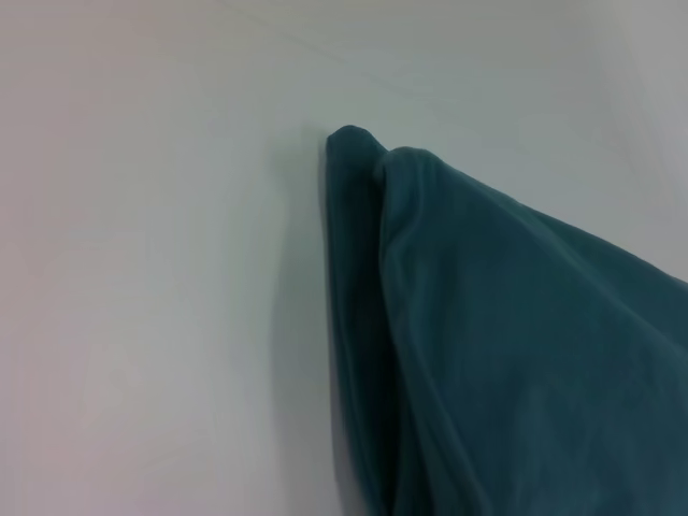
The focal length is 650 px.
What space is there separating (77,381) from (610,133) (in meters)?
0.429

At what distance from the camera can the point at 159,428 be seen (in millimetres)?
188

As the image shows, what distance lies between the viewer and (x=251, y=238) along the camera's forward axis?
9.74 inches

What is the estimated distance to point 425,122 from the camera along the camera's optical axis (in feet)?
1.176

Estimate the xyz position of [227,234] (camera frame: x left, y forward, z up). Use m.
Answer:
(0.041, 0.242, 0.010)

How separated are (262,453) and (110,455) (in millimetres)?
46

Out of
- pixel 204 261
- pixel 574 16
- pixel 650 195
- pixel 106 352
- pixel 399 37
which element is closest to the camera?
pixel 106 352

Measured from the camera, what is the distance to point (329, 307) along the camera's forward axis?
24.9cm

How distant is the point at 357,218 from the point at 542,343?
0.328 ft

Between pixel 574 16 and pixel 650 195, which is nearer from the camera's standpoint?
pixel 650 195

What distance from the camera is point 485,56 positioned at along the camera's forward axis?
1.468ft

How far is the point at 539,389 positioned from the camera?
277 millimetres

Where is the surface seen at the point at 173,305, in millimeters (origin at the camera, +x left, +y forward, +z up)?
(53, 213, -14)

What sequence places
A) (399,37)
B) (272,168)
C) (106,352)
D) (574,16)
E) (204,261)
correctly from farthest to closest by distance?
1. (574,16)
2. (399,37)
3. (272,168)
4. (204,261)
5. (106,352)

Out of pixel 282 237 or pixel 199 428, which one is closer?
pixel 199 428

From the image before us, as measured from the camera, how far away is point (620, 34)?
646 millimetres

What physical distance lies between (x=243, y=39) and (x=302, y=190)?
0.090 meters

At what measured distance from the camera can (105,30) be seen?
0.269 metres

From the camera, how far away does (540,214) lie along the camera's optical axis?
36.6 centimetres

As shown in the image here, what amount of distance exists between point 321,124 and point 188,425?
167mm

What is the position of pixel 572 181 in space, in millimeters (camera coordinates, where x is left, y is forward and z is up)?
(-147, 413, 51)

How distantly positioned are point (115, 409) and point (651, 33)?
72.1 centimetres

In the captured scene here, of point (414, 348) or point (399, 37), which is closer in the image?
point (414, 348)
